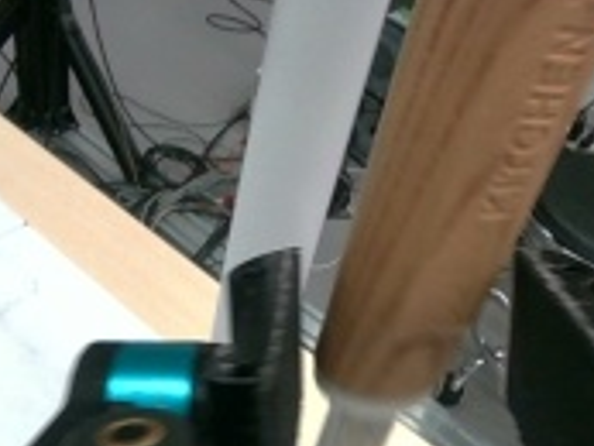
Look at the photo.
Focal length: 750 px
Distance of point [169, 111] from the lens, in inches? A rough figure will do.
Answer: 69 in
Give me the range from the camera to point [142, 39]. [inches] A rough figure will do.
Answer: 78 in
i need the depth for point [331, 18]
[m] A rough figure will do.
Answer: 0.12 m
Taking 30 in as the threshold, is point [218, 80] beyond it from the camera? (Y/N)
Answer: Y
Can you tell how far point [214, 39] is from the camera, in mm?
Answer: 2045 mm
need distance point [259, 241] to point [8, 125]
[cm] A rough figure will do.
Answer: 55 cm
